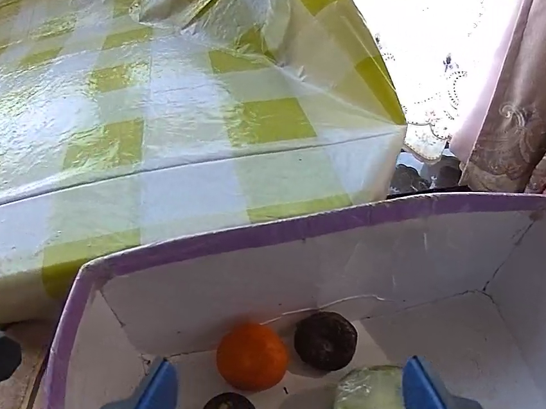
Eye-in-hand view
Want the striped cushion near (2, 408) farther from the image centre? Push it from which side, left or right?

right

Where would the striped cushion near (2, 408) land, bottom or top, once the image is given a quarter-turn counterclockwise?

bottom

